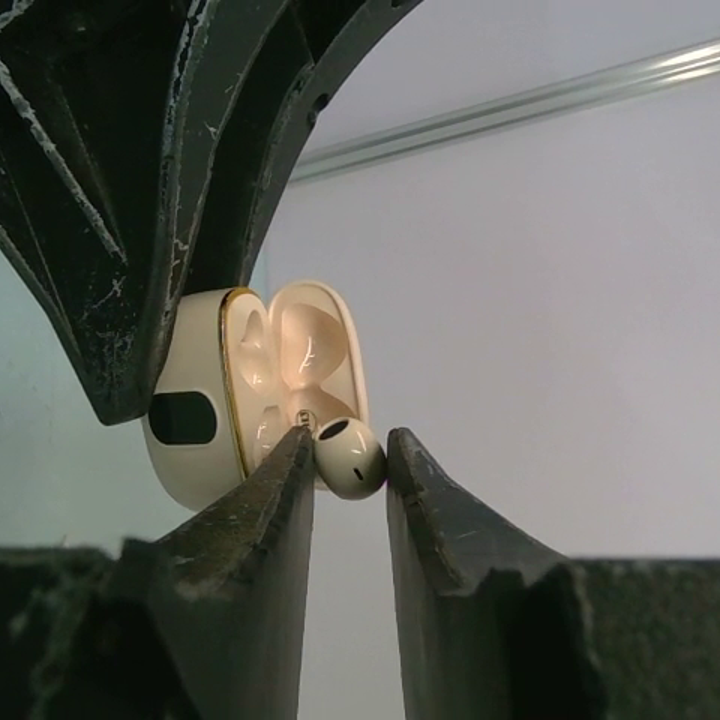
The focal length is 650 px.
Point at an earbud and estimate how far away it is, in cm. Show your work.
Location: (351, 455)
Edge pixels: (329, 423), (369, 495)
Span in pixels = √((369 − 329)² + (495 − 423)²) = 82 px
True span ≈ 1.8 cm
Distance = focal length × true span ÷ span in pixels = 650 × 1.8 ÷ 82 = 14.3 cm
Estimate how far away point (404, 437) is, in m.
0.136
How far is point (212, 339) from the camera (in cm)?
14.2
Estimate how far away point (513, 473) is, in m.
0.756
